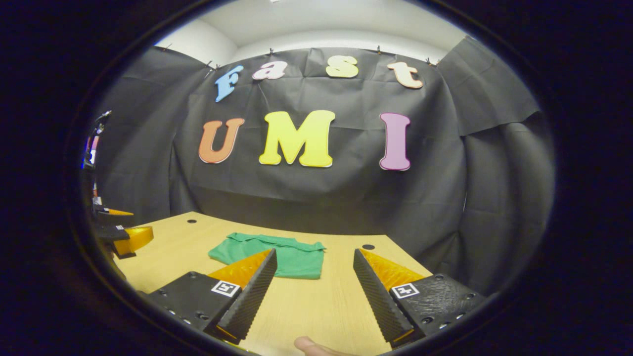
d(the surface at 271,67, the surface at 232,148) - 0.71 m
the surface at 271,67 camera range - 0.77 m
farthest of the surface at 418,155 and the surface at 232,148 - the surface at 232,148
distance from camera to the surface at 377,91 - 0.68 m
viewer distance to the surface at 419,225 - 0.62 m
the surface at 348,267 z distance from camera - 0.44 m
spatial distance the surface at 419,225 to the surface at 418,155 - 0.38 m
